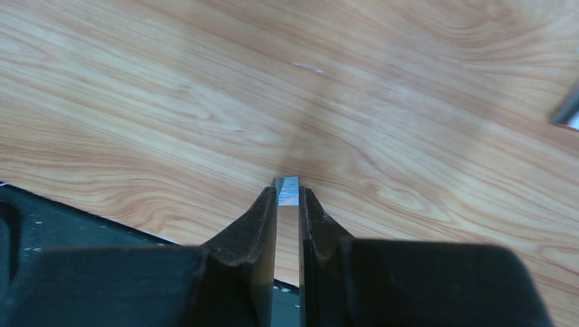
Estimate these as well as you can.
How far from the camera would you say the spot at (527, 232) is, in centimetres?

14.7 cm

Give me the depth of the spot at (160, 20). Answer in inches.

5.2 in

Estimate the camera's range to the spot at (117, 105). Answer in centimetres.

14.7 cm

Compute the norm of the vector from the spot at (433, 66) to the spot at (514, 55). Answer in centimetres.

3.2 cm

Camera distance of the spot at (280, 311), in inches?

7.0 in

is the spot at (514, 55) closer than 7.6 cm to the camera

no

